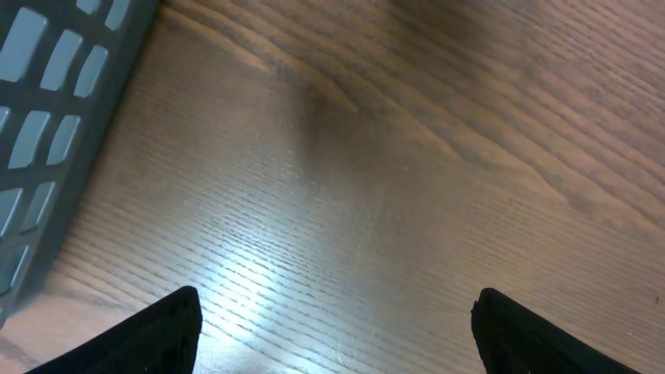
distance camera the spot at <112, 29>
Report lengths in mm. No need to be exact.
166 millimetres
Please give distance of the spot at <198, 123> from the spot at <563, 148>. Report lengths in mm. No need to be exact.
249 millimetres
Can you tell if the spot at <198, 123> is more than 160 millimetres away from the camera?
Yes
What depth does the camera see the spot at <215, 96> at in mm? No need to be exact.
218 millimetres
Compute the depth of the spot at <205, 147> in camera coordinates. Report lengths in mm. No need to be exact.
221 millimetres
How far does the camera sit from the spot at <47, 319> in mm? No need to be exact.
225 millimetres
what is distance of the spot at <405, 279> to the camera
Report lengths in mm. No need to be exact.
235 millimetres
